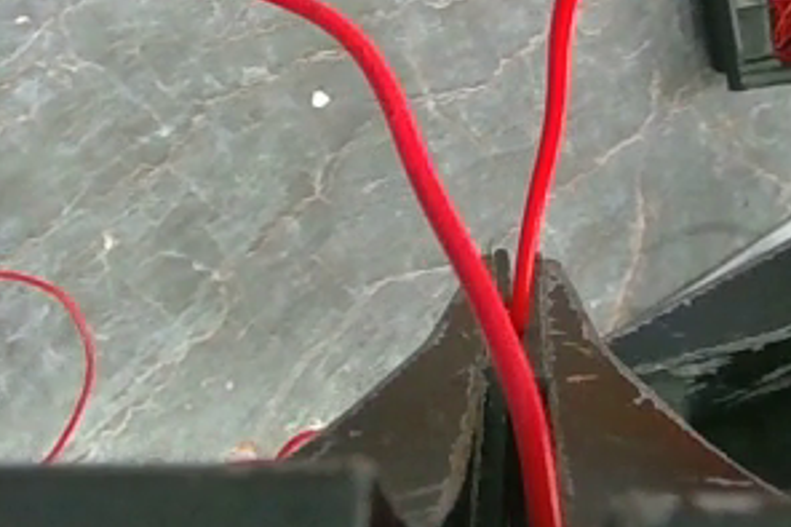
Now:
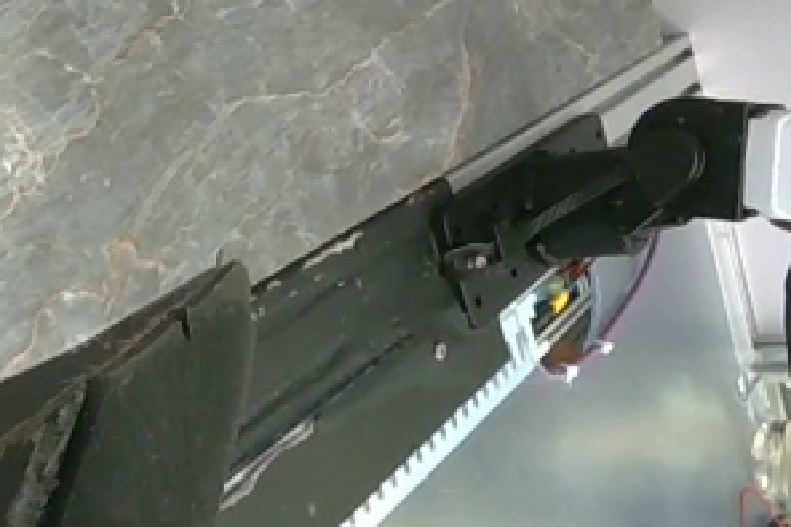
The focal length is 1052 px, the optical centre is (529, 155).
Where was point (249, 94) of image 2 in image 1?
[393, 273]
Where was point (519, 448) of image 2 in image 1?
out of view
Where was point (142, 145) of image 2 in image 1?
[271, 342]
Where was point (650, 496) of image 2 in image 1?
out of view
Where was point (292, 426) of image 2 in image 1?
out of view
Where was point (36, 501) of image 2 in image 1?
on the gripper
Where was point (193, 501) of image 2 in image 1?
on the gripper
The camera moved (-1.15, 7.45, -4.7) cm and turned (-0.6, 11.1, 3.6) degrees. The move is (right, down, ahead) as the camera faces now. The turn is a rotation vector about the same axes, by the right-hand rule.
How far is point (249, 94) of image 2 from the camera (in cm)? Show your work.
Same point in image 1: (393, 273)
Lens distortion: small
Corrected for the turn = (393, 273) rotated by (0.6, -11.1, -3.6) degrees = (186, 282)
Shift in y = 282 - 94 = 188 px
Pixels from centre = 282 - 155 = 127 px
Depth = (focal length * move down - pixels from centre * move ahead) / shift = (1052 * 7.45 - 127 * (-4.7)) / 188 = (7837.4 - (-596.9)) / 188 = 8434.3 / 188 = 44.9 cm
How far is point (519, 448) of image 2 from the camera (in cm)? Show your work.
Same point in image 1: out of view, so can't triangulate
Depth by eye: about 59.1 cm
